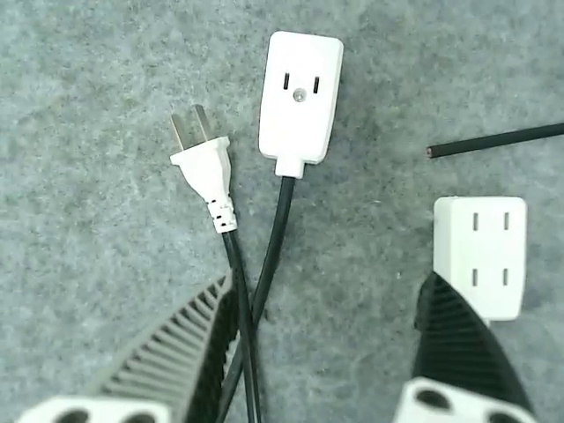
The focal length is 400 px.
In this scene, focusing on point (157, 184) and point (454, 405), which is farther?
point (157, 184)

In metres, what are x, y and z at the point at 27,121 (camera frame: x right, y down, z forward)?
(-0.099, -0.034, 0.163)

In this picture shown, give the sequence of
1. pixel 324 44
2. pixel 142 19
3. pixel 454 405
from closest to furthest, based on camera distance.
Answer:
pixel 454 405, pixel 324 44, pixel 142 19

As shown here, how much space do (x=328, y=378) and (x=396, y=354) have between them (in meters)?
0.03

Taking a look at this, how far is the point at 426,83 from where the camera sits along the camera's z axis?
16.7 centimetres

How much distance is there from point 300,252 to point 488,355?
0.08 meters

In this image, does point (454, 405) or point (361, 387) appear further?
point (361, 387)

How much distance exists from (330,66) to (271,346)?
10.9cm

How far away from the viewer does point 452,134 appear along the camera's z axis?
16.7 cm

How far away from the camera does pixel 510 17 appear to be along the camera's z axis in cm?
17.0

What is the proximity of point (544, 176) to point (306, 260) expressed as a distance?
105mm

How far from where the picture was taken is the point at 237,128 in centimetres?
16.4

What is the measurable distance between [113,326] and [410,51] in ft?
0.54

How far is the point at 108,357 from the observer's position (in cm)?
15.7

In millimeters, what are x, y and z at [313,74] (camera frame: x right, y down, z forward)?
(15, -48, 146)

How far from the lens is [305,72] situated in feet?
0.48

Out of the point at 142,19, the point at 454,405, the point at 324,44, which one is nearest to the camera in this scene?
the point at 454,405

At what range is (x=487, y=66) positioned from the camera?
0.17m

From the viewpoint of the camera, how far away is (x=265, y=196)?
163 mm

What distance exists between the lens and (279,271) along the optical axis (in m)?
0.16

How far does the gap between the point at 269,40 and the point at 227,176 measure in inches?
2.37

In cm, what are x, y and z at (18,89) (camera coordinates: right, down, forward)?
(-10.4, -4.7, 16.4)

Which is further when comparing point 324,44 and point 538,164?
point 538,164
